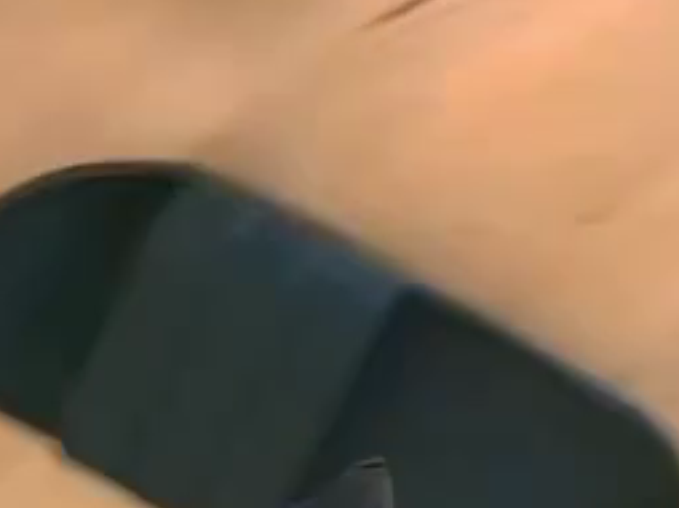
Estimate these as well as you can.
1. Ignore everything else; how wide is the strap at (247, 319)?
7.4 centimeters
